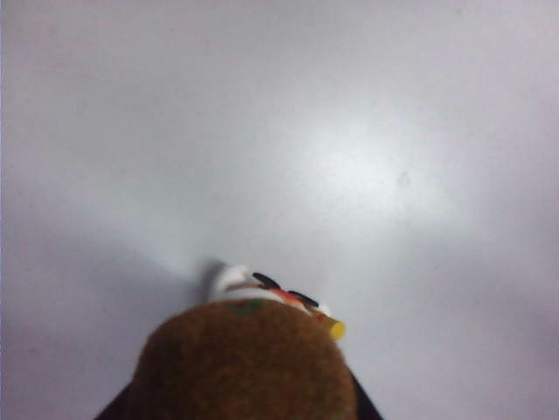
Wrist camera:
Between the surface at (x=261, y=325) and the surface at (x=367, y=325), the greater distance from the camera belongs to the surface at (x=367, y=325).
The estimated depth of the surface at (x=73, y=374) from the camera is 0.15 m.
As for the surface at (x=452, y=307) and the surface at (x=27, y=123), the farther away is the surface at (x=452, y=307).
